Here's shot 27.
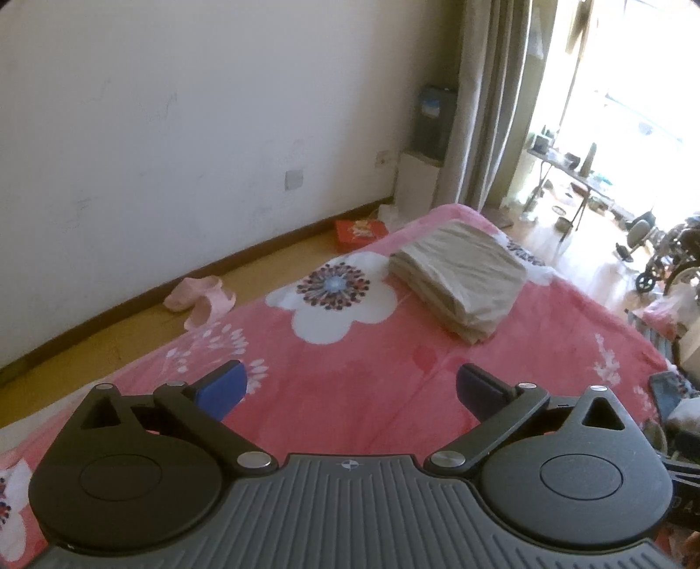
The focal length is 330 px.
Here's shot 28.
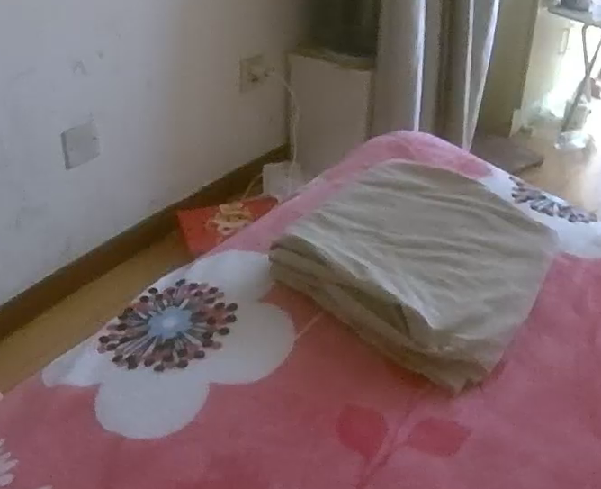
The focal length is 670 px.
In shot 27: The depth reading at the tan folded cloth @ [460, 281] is 56.8 cm.
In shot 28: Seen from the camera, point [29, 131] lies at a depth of 120.5 cm.
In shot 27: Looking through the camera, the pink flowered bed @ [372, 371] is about 46.1 cm away.
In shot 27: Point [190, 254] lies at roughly 113.5 cm from the camera.
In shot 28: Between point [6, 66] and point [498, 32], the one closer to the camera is point [6, 66].
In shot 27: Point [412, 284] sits 58.4 cm from the camera.
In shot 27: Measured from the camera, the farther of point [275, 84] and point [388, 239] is point [275, 84].
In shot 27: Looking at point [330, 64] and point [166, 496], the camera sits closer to point [166, 496].
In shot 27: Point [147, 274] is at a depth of 104.3 cm.
